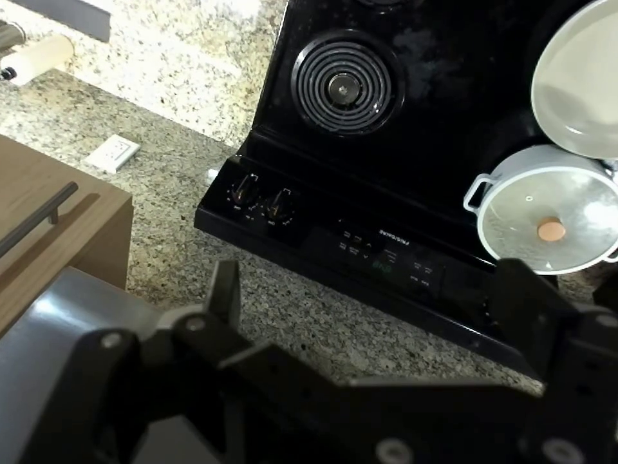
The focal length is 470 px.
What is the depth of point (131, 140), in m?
1.108
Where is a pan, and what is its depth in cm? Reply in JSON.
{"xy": [615, 80], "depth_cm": 80.6}
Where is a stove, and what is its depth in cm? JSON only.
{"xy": [432, 96], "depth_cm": 93.2}
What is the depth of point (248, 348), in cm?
10.0
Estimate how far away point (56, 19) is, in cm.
113.8
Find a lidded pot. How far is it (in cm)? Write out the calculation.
Position in the image: (554, 199)
Opposite edges: (520, 151), (579, 270)
Apparent span = sqrt((579 - 520)^2 + (270 - 151)^2) = 133 px
Physical span: about 25.3 cm
Distance from the camera = focal length * physical span / apparent span = 470 * 25.3 / 133 = 89.4 cm
